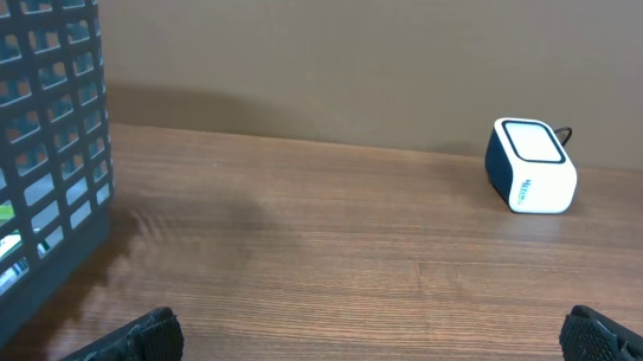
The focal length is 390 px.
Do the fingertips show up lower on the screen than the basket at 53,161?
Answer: yes
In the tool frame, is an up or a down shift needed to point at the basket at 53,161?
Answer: down
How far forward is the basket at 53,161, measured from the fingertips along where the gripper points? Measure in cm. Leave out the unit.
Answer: 19
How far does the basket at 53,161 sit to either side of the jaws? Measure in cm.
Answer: 23 to the left
